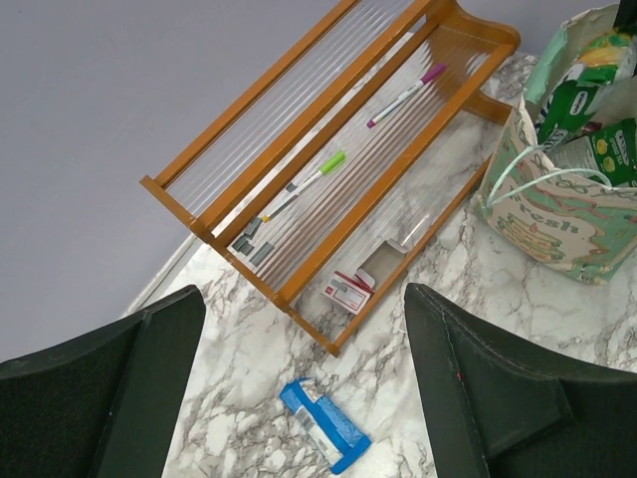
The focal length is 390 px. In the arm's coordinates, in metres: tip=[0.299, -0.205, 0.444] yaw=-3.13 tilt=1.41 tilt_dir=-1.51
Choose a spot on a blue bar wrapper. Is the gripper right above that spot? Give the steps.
Blue bar wrapper: pixel (336, 437)
Where the gripper would land: (404, 419)
Error right in the image ≈ -0.086 m
Error up in the image ≈ -0.020 m
Image right, in the arm's axes = (cos(yaw), sin(yaw)) = (cos(-3.13), sin(-3.13)) = (-1.000, -0.012)
Image up, in the arm's axes = (-sin(yaw), cos(yaw)) = (0.012, -1.000)
Move = error right * image right + error up * image up = -0.086 * (-1.000, -0.012) + (-0.020) * (0.012, -1.000) = (0.086, 0.021) m
New position = tip + move = (0.299, -0.205) + (0.086, 0.021) = (0.385, -0.184) m
Length of the move = sqrt(0.086^2 + 0.021^2) = 0.089 m
Lined up (within 0.02 m)? 0.089 >= 0.02, so no
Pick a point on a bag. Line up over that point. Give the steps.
Bag: pixel (573, 223)
Where the gripper would land: (404, 419)
Error right in the image ≈ 0.209 m
Error up in the image ≈ 0.164 m
Image right, in the arm's axes = (cos(yaw), sin(yaw)) = (cos(-3.13), sin(-3.13)) = (-1.000, -0.012)
Image up, in the arm's axes = (-sin(yaw), cos(yaw)) = (0.012, -1.000)
Move = error right * image right + error up * image up = 0.209 * (-1.000, -0.012) + 0.164 * (0.012, -1.000) = (-0.207, -0.167) m
New position = tip + move = (0.299, -0.205) + (-0.207, -0.167) = (0.092, -0.372) m
Length of the move = sqrt((-0.207)^2 + (-0.167)^2) = 0.266 m
Already lined up (within 0.02 m)? 0.266 >= 0.02, so no
